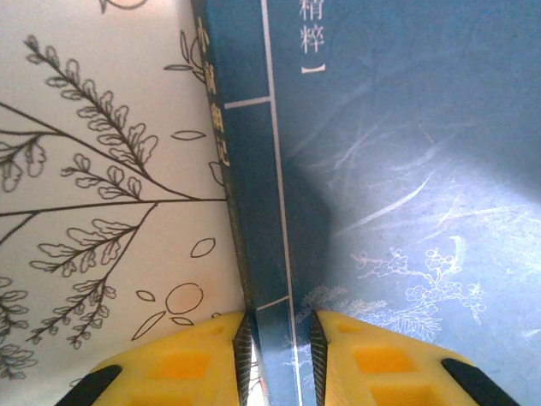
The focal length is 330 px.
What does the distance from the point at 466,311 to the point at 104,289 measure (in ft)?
0.359

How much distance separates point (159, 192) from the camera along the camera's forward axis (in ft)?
0.222

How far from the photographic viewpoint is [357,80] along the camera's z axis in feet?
0.212

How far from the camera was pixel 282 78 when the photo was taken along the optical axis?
0.061m

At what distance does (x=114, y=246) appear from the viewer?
0.067 metres

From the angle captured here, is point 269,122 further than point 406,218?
No

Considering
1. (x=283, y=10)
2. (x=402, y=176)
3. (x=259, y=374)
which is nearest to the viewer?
(x=283, y=10)

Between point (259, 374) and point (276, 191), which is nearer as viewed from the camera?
point (276, 191)

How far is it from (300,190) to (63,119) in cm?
4.5

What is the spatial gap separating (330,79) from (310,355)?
0.253ft

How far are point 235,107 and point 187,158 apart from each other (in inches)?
0.60

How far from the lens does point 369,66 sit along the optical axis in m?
0.064

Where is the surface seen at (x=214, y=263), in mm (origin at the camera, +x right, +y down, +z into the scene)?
(-14, 15, 81)

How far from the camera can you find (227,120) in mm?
61

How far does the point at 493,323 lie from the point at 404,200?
0.074m

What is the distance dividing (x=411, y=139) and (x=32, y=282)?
82mm

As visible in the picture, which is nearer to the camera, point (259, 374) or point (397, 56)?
point (397, 56)

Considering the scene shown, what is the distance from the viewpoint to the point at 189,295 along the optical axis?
80mm

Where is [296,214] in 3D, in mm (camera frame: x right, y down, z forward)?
(6, 3, 74)

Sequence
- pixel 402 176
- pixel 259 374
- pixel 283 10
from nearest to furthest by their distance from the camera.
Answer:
1. pixel 283 10
2. pixel 402 176
3. pixel 259 374

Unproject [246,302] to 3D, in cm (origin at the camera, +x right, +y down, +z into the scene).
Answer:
(-0.6, 2.6, 8.8)

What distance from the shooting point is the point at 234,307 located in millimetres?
89

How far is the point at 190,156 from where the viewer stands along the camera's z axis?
0.223 feet
